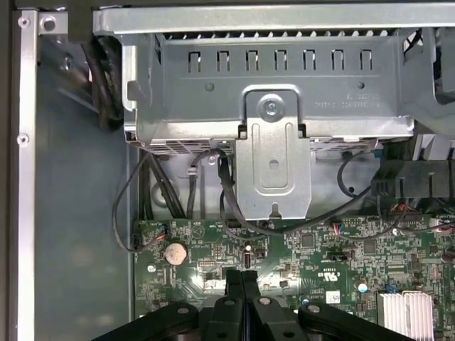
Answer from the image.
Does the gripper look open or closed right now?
It looks closed.
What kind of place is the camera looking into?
It is looking inside an open metal computer or electronics case.
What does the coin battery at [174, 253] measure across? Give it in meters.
0.021 m or so.
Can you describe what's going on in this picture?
A black gripper reaches in from the bottom of the view toward the inside of an electronics case. A green circuit board with a round coin-like battery and a pale finned heat sink lies below a grey metal cage with a row of slots. Dark cables run between the cage and the board, and a bare metal panel fills the left side.
